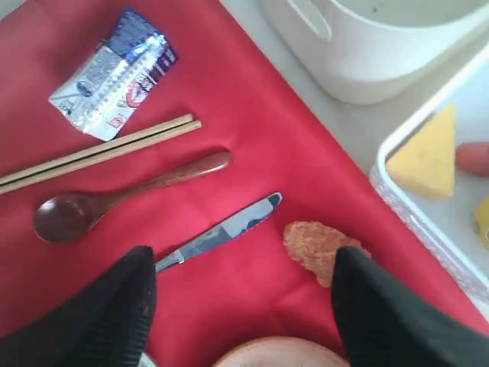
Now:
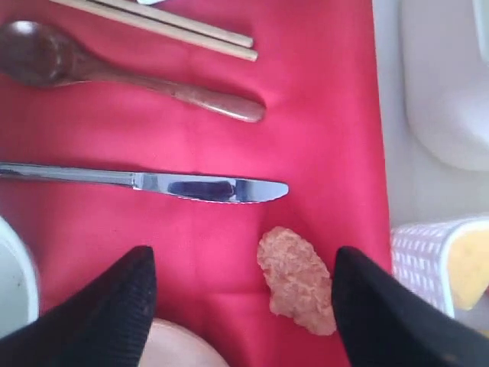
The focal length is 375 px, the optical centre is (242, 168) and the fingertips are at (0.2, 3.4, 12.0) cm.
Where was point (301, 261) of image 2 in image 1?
[318, 238]
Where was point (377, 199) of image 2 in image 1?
[341, 160]
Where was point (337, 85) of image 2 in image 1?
[264, 104]
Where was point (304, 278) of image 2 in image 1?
[327, 248]
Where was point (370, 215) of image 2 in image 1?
[344, 173]
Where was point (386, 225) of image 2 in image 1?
[359, 173]
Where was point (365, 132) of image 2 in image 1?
[303, 121]
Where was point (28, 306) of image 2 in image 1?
out of view
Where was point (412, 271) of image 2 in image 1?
[388, 194]
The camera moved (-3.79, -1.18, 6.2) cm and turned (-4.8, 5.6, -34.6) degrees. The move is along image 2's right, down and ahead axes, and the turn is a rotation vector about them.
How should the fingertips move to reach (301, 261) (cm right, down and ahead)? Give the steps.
In image 1: (318, 238)
Lens distortion: small
Corrected for the turn = (318, 238) rotated by (4.8, -5.6, 34.6) degrees = (239, 227)
Shift in x = 239 - 301 = -62 px
Pixels from centre = 239 - 242 = -3 px
Depth = (focal length × move right - pixels from centre × move ahead) / shift = (375 × (-3.79) - (-3) × 6.2) / (-62) = (-1421.25 - (-18.6)) / (-62) = -1402.65 / (-62) = 22.6 cm
Right of the camera = (x - centre x) × depth / focal length = (301 - 242) × 22.6 / 375 = 3.6 cm
Down from the camera = (y - centre y) × depth / focal length = (261 - 168) × 22.6 / 375 = 5.6 cm
Offset = (right, down, depth) - fingertips = (3.6, 5.6, 22.6) - (0.2, 3.4, 12.0) = (3.4, 2.2, 10.6) cm
Between the fingers? no
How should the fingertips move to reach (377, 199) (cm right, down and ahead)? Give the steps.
In image 1: (341, 160)
Lens distortion: small
Corrected for the turn = (341, 160) rotated by (4.8, -5.6, 34.6) degrees = (301, 177)
Shift in x = 301 - 377 = -76 px
Pixels from centre = 301 - 242 = 59 px
Depth = (focal length × move right - pixels from centre × move ahead) / shift = (375 × (-3.79) - 59 × 6.2) / (-76) = (-1421.25 - 365.8) / (-76) = -1787.05 / (-76) = 23.5 cm
Right of the camera = (x - centre x) × depth / focal length = (377 - 242) × 23.5 / 375 = 8.5 cm
Down from the camera = (y - centre y) × depth / focal length = (199 - 168) × 23.5 / 375 = 1.9 cm
Offset = (right, down, depth) - fingertips = (8.5, 1.9, 23.5) - (0.2, 3.4, 12.0) = (8.3, -1.5, 11.5) cm
Between the fingers? no
